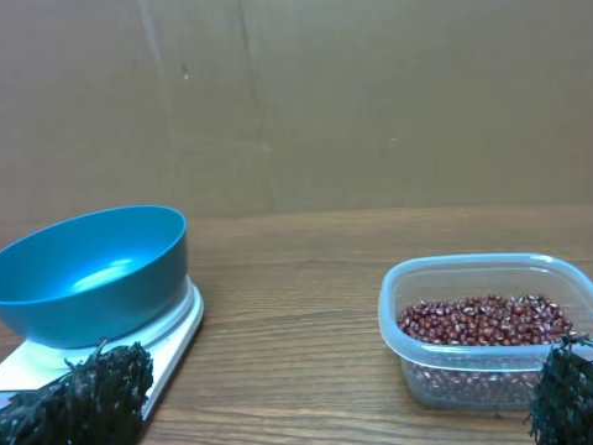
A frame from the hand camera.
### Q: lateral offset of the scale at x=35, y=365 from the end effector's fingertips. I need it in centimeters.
The lateral move that lines the hand up with the scale at x=35, y=365 is 26.5 cm left.

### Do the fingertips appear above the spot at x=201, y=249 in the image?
No.

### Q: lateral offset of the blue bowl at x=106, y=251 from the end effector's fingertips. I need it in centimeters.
The lateral move that lines the hand up with the blue bowl at x=106, y=251 is 26.1 cm left.

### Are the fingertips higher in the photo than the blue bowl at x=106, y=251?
No.

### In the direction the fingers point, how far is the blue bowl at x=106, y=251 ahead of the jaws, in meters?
For the fingertips to be even with the blue bowl at x=106, y=251, the arm must advance 0.301 m.

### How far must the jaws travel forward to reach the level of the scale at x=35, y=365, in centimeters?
The forward distance from the fingertips along the gripper's pointing direction to the scale at x=35, y=365 is 18.0 cm.

